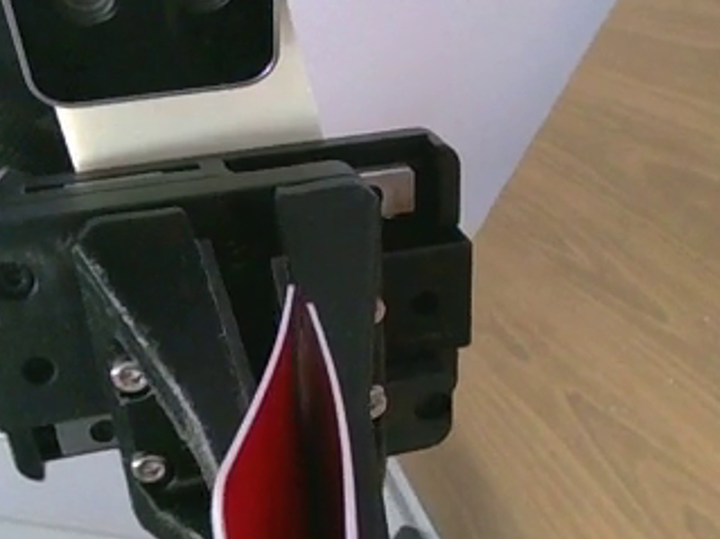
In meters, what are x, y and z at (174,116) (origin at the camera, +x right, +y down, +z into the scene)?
(-0.037, -0.031, 0.179)

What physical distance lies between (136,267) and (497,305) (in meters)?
0.520

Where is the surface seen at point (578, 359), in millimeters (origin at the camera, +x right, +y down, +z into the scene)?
(134, 56, 540)

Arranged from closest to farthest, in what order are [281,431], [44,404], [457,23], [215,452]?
[281,431]
[215,452]
[44,404]
[457,23]

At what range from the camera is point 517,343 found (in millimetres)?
602

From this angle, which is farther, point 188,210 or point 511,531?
point 511,531

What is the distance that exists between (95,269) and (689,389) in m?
0.379

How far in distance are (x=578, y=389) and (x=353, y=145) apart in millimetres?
381

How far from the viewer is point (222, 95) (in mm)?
180

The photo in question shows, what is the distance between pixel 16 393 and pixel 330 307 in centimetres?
7.1

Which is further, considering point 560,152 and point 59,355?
point 560,152

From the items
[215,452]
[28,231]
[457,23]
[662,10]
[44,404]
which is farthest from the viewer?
[457,23]

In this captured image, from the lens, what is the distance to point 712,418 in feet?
1.417

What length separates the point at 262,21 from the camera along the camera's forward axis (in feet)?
0.485

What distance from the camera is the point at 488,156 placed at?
749 mm

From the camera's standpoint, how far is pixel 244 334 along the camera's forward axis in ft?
0.512

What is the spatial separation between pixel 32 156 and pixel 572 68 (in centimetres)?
59.1

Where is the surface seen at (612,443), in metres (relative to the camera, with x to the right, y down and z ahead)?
(0.139, 0.096, 0.484)

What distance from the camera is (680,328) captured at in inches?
18.80

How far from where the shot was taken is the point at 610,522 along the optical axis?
45.9 centimetres

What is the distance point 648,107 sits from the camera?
588 millimetres

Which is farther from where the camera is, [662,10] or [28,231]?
[662,10]

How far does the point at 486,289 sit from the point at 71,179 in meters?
0.519
